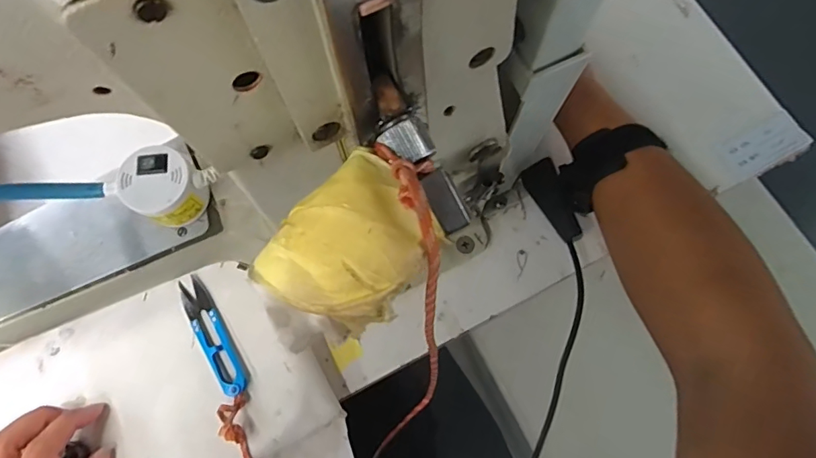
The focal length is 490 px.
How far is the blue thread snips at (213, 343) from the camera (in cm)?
38.7
